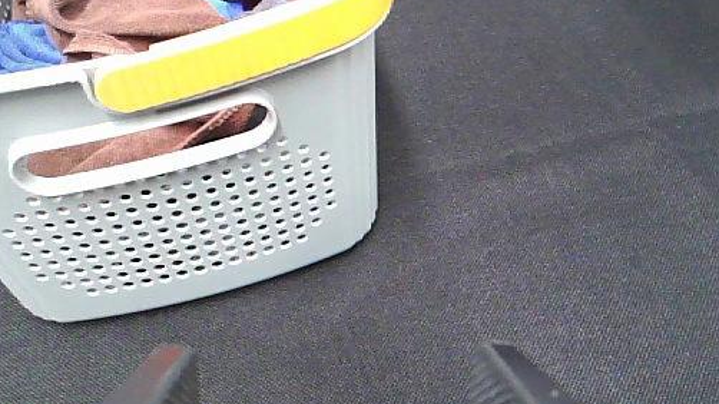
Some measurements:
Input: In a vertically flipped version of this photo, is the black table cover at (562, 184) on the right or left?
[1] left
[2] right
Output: 2
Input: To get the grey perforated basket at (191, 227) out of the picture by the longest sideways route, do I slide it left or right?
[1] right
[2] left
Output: 1
